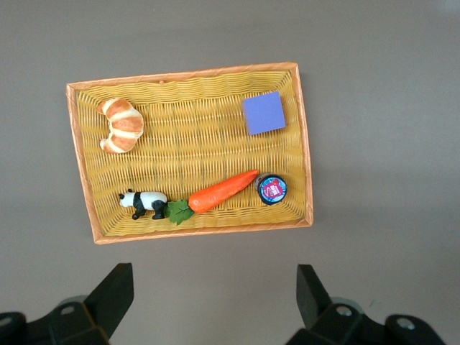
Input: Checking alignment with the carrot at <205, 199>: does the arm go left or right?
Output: left
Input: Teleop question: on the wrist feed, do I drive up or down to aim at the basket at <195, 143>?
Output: up
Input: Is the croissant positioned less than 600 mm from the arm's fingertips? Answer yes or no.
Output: yes
